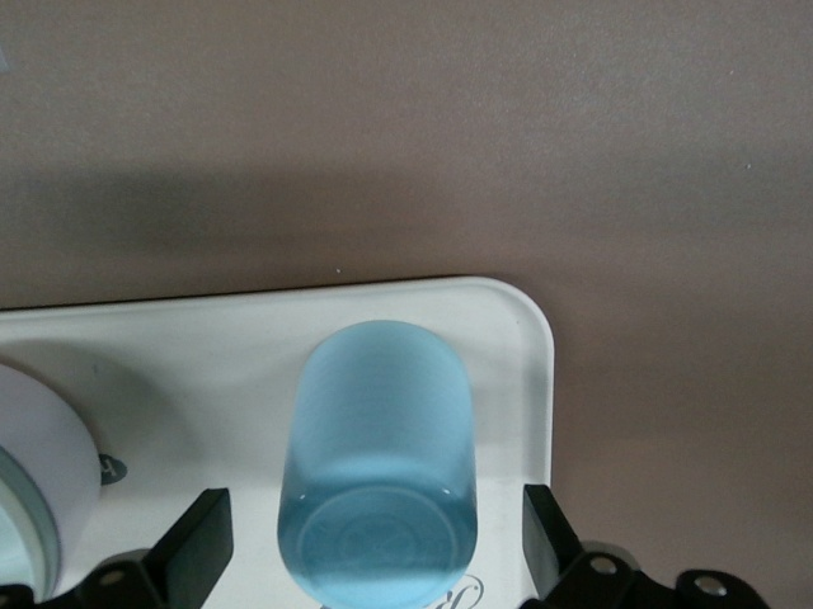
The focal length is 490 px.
I need the distance between the fingertips and the light blue cup at [376, 527]. Tell me briefly.
37 millimetres, roughly.
